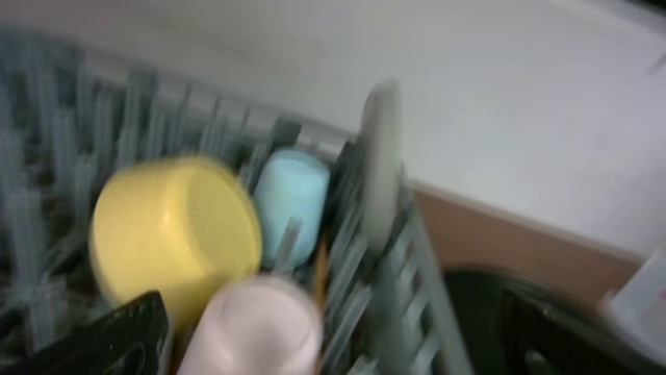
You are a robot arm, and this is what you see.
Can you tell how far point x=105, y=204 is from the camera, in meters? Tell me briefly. Estimated at 0.193 m.
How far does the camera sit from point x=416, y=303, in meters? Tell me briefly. That's 0.256 m.
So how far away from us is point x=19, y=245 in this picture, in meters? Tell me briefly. 0.209 m.
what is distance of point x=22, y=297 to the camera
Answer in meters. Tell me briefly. The camera is 0.219 m from point x=22, y=297.
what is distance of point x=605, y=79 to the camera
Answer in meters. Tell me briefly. Its depth is about 0.557 m.
